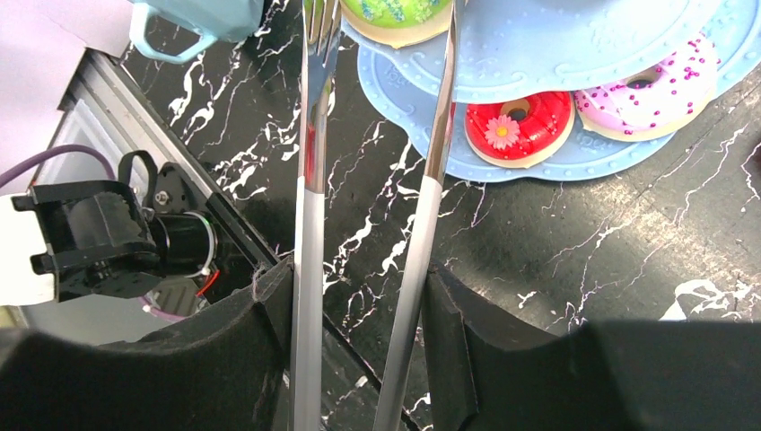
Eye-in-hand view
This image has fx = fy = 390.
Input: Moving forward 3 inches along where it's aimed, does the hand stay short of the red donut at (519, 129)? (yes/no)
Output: Yes
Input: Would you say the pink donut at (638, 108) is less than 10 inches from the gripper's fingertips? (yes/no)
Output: Yes
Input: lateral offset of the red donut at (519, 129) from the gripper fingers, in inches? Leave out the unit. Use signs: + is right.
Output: 3.6
